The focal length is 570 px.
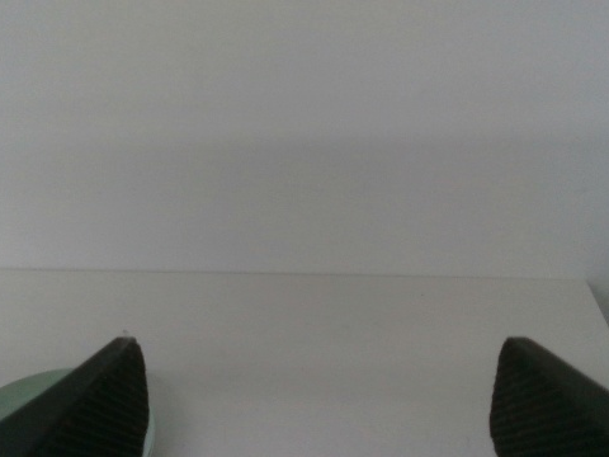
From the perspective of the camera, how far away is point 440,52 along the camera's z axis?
0.54 meters

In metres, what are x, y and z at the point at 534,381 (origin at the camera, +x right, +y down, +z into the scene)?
(0.040, 0.027, 0.102)

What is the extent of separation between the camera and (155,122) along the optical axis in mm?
595

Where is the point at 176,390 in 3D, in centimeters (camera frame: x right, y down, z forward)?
(-11.9, 15.1, 53.2)

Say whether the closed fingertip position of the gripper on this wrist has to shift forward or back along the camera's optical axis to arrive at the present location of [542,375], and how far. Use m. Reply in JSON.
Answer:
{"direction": "back", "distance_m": 0.019}

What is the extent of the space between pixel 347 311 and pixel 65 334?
304 millimetres

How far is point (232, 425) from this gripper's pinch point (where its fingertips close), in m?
0.40

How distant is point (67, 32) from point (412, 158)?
0.36m

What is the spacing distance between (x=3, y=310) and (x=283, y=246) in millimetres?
331

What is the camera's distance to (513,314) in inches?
23.82

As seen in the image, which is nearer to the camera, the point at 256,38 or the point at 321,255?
the point at 256,38

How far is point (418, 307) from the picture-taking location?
2.038 ft

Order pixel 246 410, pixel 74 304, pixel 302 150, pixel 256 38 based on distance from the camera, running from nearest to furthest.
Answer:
pixel 246 410 → pixel 256 38 → pixel 302 150 → pixel 74 304

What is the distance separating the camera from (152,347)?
584 mm

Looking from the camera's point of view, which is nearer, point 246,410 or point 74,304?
point 246,410

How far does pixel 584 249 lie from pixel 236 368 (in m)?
0.39

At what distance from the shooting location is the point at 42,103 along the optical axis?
0.59m

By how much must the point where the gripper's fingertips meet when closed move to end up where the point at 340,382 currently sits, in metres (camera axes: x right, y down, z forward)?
(0.031, 0.110, 0.413)

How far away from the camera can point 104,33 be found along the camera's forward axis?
1.808ft

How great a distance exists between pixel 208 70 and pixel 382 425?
36.7 cm

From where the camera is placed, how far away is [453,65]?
1.772 feet

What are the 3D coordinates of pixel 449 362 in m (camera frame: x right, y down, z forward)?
(0.137, 0.126, 0.548)

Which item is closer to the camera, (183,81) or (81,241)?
(183,81)

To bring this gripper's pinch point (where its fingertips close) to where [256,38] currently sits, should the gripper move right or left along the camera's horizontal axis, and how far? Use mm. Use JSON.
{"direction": "left", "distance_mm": 47}

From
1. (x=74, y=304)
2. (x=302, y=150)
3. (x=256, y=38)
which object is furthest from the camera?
(x=74, y=304)

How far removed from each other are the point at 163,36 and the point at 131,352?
49.8 centimetres

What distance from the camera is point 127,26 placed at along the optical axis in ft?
1.79
